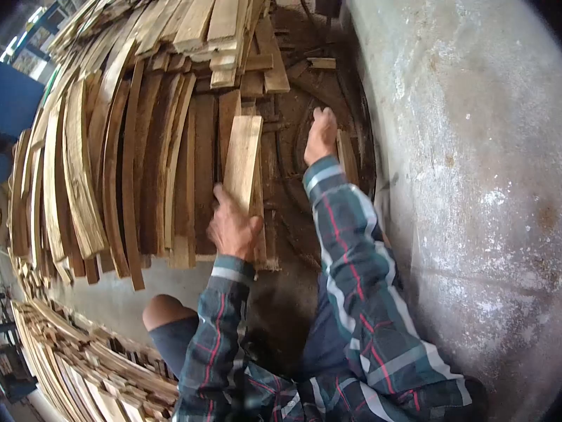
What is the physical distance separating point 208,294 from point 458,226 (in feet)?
1.258

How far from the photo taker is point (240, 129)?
1.287ft

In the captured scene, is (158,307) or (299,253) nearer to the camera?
(158,307)

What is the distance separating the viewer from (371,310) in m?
0.221

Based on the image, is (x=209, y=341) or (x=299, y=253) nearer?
(x=209, y=341)

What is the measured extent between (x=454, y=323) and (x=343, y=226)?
9.13 inches

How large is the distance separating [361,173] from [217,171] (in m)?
0.400

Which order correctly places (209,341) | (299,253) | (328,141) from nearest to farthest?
(209,341)
(328,141)
(299,253)

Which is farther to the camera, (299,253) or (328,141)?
(299,253)

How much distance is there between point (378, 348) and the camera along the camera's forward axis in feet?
0.573

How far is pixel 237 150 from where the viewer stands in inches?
15.43

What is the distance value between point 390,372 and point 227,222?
1.031ft

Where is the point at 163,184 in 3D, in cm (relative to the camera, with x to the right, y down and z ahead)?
(-20.2, -4.8, 33.3)

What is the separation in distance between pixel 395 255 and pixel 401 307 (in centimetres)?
25.3

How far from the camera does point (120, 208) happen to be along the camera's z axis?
0.888 feet

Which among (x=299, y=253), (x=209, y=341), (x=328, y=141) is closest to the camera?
(x=209, y=341)

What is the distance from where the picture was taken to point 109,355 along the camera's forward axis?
428 mm

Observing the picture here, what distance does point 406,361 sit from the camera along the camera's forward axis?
0.148 metres

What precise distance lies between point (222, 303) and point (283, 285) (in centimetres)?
33.8

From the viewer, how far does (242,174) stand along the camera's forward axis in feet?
1.273

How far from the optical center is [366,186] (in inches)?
23.15

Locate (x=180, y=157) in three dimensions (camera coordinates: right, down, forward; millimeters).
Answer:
(-197, -108, 387)

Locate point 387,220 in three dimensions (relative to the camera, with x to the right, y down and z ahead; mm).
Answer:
(265, 21, 492)
